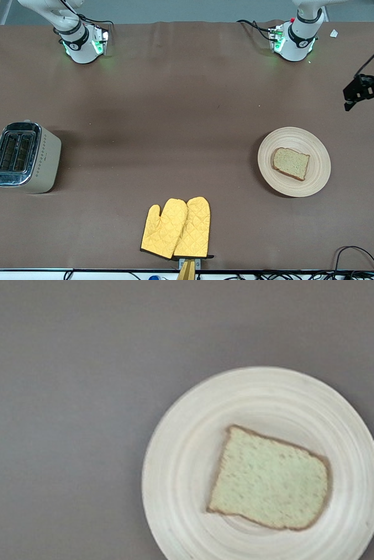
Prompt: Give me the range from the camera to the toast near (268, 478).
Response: 60.5 cm

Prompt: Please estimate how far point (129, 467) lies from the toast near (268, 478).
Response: 19.0 cm

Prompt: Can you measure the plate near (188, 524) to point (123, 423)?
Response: 16.3 cm

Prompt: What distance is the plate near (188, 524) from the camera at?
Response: 63.0 cm

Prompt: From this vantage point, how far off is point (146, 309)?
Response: 66.8 cm

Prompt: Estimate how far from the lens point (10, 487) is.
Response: 68.8 cm

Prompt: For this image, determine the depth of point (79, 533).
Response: 66.9 cm

